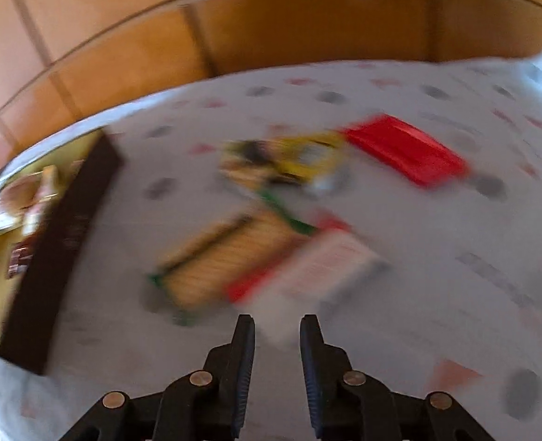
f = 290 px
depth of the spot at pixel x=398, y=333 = 0.141 meters
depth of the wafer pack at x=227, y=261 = 0.179 meters
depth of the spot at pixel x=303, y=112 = 0.306 meters
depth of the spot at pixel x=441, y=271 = 0.159 meters
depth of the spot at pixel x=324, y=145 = 0.225 meters
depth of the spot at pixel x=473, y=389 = 0.107 meters
